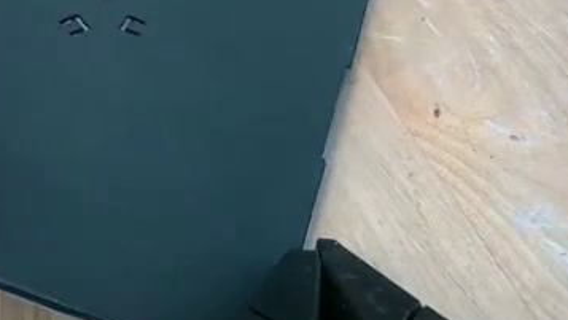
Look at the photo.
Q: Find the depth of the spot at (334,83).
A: Around 140 millimetres.
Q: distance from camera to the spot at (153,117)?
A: Around 130 millimetres.
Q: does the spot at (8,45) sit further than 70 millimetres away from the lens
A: Yes.
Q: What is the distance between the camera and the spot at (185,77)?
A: Around 137 millimetres.
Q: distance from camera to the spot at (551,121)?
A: Around 123 millimetres.
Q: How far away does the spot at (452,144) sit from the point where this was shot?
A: Around 124 millimetres.
